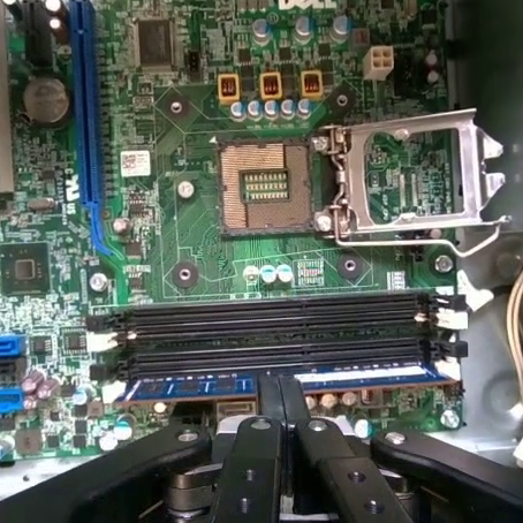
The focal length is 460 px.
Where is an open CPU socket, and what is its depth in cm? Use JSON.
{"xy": [265, 182], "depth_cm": 20.4}
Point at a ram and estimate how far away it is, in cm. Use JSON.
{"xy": [373, 376], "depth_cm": 18.8}
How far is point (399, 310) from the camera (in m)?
0.203
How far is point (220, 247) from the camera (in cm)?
20.5
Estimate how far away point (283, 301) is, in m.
0.202
